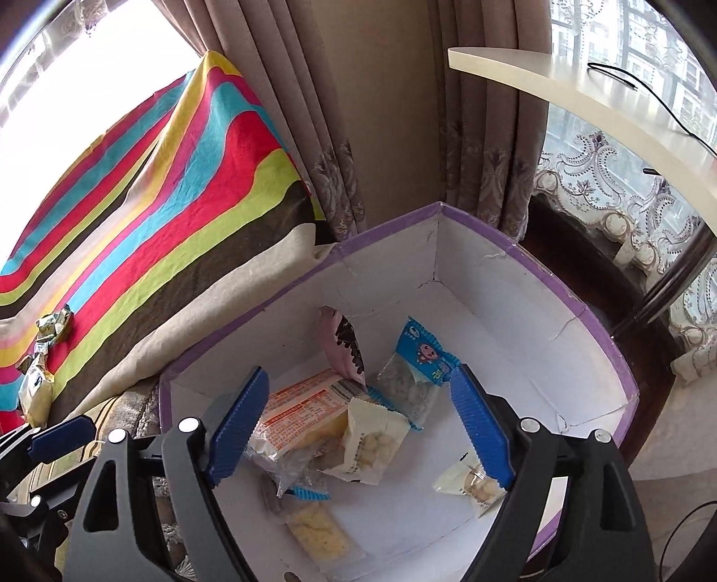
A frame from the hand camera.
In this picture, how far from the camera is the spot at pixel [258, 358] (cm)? 25.1 cm
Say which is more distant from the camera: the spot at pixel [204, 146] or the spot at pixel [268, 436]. the spot at pixel [204, 146]
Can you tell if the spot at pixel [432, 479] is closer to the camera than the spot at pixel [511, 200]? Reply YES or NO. YES
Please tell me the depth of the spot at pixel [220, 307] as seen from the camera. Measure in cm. 18.1 cm
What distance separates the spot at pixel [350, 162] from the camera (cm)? 61.1 cm
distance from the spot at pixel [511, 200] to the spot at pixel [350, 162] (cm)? 42.4 cm
